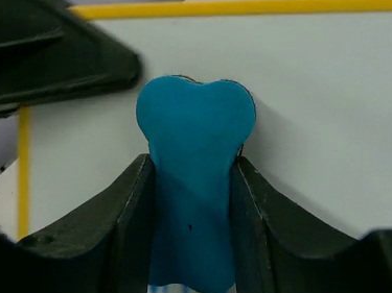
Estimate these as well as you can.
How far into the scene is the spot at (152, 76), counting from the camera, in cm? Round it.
The spot at (152, 76) sits about 16 cm away.
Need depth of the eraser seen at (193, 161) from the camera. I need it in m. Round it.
It's about 0.13 m away.
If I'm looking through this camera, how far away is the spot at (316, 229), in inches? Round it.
It's 3 in away.
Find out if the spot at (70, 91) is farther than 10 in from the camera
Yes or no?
No.
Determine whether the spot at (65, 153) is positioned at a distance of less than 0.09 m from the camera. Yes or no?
No.
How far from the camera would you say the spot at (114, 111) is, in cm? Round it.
17 cm from the camera.
